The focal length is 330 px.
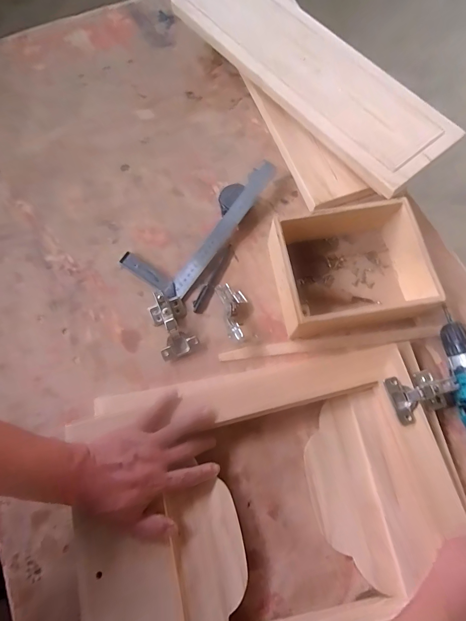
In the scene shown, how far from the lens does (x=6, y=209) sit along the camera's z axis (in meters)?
0.590

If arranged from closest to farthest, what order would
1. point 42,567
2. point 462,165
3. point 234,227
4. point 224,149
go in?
1. point 42,567
2. point 234,227
3. point 224,149
4. point 462,165

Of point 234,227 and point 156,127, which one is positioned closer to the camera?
point 234,227

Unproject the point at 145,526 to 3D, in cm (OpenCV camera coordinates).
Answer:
(-10.4, 25.4, 38.7)

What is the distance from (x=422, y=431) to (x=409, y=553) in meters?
0.155

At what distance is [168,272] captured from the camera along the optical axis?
0.553 metres

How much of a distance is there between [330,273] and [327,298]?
5.1 cm

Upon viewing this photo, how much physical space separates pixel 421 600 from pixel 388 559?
10.2cm

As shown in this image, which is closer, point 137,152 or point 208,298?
point 208,298

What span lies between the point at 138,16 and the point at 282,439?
3.123 ft

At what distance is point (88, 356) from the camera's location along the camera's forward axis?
0.515 metres

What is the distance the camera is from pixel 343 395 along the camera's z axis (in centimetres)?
47.1

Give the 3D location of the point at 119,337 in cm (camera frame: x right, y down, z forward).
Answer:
(-18.1, 4.3, 52.3)

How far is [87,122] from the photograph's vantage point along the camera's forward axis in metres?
0.666

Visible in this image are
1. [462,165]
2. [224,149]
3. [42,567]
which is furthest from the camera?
[462,165]

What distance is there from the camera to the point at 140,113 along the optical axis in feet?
2.204

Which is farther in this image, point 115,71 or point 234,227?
point 115,71

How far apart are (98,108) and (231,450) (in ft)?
2.298

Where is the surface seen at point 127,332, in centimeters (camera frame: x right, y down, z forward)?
(-17.0, 3.6, 52.6)

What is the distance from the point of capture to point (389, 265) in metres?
0.555

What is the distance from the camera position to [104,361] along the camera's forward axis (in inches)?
20.15

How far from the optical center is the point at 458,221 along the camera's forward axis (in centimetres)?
138.6

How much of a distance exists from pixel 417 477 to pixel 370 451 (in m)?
0.062
